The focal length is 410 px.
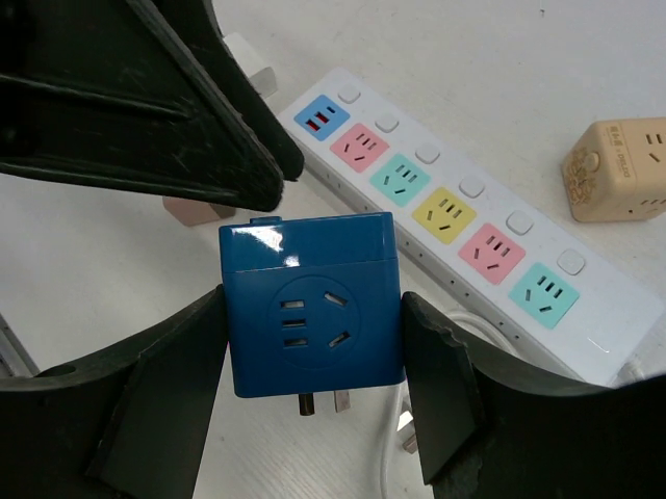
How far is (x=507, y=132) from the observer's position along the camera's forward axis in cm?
34.2

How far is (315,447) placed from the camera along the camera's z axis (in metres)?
0.27

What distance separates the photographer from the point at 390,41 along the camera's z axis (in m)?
0.39

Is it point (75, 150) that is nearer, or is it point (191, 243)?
point (75, 150)

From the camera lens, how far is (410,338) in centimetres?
13.1

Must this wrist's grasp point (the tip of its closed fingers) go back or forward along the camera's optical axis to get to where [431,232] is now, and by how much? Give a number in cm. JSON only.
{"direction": "forward", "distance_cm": 13.6}

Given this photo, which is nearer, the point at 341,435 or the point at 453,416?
the point at 453,416

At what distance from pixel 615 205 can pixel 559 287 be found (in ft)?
0.24

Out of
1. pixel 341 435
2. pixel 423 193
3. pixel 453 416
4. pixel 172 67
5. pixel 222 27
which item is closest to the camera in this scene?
pixel 453 416

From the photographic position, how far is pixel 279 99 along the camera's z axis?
375 millimetres

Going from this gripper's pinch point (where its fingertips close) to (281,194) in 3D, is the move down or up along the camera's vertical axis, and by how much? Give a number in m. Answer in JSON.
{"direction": "up", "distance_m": 0.036}

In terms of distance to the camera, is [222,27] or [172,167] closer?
[172,167]

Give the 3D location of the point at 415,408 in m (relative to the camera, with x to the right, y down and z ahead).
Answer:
(0.025, 0.047, 0.125)

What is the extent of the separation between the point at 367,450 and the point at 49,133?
0.25m

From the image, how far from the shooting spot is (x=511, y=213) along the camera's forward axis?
0.934 ft

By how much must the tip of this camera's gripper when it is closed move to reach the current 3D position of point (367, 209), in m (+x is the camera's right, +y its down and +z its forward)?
(0.032, -0.051, 0.159)

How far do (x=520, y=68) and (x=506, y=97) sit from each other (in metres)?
0.04

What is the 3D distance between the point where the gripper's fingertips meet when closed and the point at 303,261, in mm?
22

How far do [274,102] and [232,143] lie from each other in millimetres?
278

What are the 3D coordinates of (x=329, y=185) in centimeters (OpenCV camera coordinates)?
(-0.3, -5.8, 33.9)

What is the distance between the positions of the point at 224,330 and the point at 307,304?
0.102 ft

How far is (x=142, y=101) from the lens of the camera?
0.372 ft

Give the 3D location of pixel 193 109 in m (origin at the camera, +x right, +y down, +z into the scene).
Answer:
(-0.040, -0.042, 0.116)

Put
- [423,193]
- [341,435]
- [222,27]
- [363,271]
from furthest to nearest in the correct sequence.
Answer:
[222,27] → [423,193] → [341,435] → [363,271]

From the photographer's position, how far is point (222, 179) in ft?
0.40

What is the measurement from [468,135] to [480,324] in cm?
16.2

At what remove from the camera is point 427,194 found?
0.968 feet
